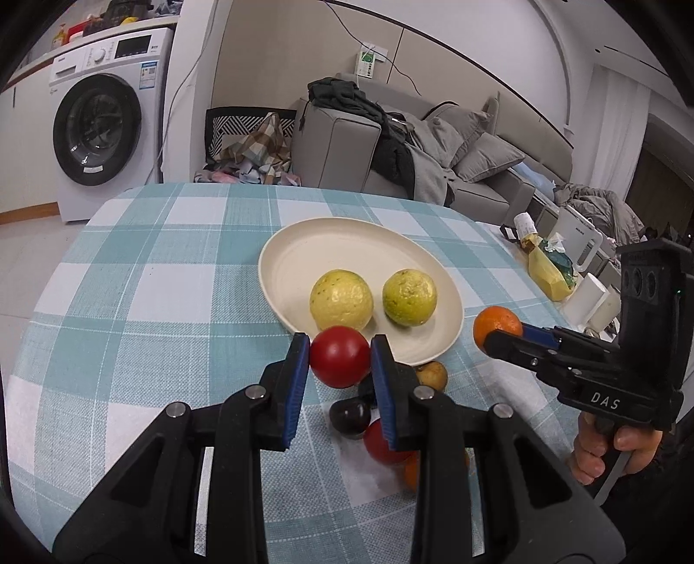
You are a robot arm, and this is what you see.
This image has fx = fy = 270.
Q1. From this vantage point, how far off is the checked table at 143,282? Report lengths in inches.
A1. 7.8 in

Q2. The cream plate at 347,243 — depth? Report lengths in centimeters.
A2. 30.9 cm

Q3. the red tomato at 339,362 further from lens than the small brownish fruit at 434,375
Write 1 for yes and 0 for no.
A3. 0

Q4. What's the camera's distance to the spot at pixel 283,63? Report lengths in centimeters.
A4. 113.1 cm

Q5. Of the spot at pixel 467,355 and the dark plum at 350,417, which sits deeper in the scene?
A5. The spot at pixel 467,355

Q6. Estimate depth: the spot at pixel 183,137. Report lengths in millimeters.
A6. 843 mm

